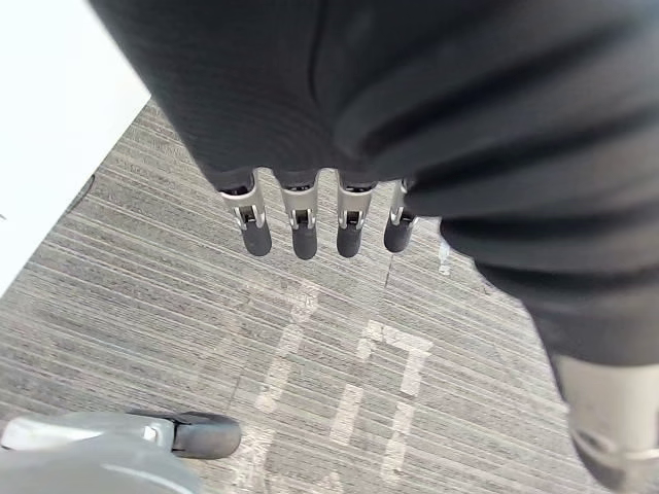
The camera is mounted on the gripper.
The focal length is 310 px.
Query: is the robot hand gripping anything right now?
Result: no, it doesn't look like it's holding anything.
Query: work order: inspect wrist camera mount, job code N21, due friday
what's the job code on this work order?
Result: N21
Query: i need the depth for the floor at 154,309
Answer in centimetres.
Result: 51.0 cm, roughly.
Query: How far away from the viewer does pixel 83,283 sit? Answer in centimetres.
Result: 48.7 cm, roughly.
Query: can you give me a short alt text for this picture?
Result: a black and silver robot hand over a grey, streaky surface with faded pale marks.
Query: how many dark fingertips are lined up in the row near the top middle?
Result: there are four in the row.
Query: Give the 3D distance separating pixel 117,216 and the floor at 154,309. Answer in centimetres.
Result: Roughly 17.3 cm in a straight line.
